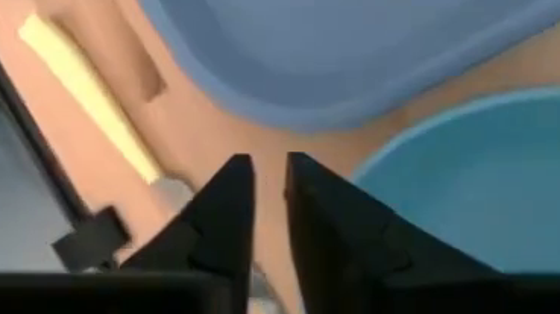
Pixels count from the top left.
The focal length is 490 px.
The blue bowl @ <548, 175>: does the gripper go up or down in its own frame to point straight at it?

Down.

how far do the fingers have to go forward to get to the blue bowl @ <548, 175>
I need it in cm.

6.3cm.

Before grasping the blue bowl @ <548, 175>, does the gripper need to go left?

No.

